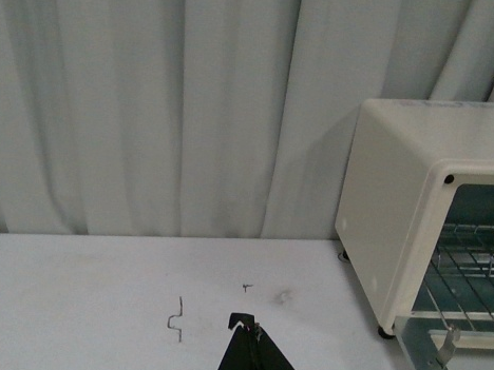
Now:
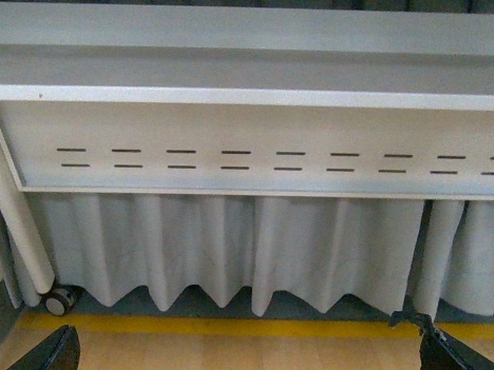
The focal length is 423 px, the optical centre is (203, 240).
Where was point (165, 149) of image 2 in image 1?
hidden
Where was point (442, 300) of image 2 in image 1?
hidden
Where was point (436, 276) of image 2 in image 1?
hidden
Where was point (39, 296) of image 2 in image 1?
hidden
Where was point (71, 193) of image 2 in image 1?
hidden
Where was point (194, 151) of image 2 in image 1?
hidden
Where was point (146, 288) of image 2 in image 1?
hidden
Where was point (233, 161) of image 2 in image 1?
hidden
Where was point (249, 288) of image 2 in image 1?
hidden
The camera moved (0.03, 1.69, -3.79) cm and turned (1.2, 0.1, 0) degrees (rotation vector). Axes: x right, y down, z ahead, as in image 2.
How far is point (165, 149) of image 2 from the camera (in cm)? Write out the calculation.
In image 1: hidden, so can't triangulate
Depth by eye ≈ 72.6 cm
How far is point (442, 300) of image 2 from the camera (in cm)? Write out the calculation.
In image 1: hidden, so can't triangulate
Depth by eye ≈ 87.4 cm
